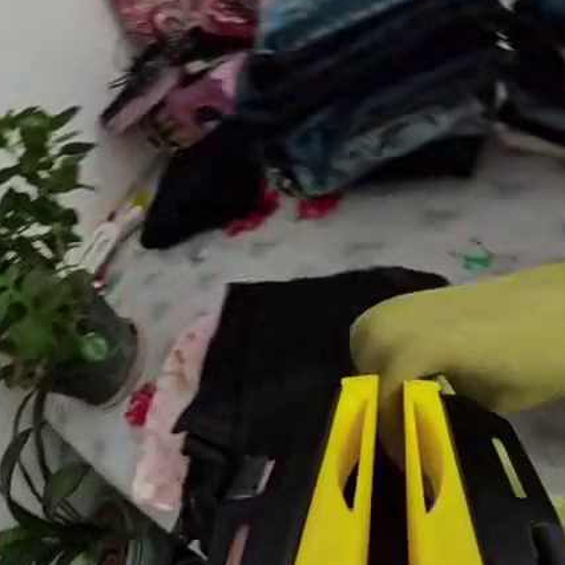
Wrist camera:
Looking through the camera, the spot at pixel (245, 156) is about 798 millimetres away.
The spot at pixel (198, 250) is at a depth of 798 millimetres.
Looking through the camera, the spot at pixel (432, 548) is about 55 millimetres away.
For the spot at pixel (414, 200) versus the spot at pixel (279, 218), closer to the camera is the spot at pixel (414, 200).
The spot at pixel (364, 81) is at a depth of 455 millimetres.
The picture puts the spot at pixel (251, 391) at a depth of 400 millimetres.
